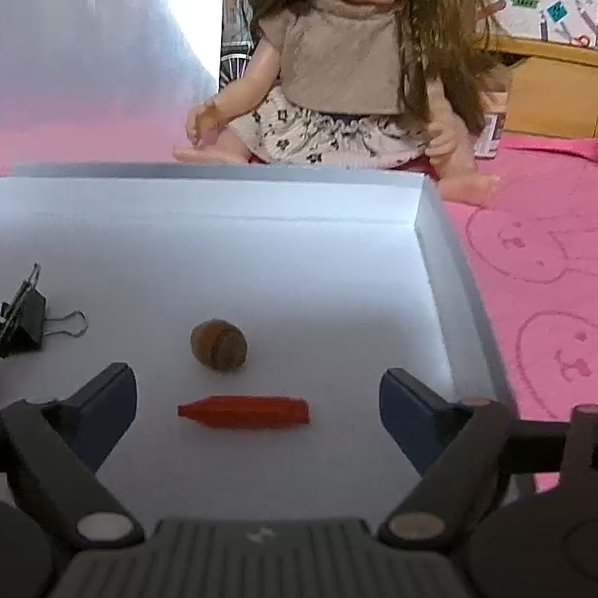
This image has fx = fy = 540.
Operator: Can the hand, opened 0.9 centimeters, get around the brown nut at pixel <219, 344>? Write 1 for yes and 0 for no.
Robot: 0
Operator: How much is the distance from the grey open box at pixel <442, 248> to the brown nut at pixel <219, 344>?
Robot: about 11 centimeters
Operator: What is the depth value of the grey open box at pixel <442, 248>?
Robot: about 24 centimeters
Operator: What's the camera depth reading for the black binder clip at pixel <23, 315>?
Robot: about 21 centimeters
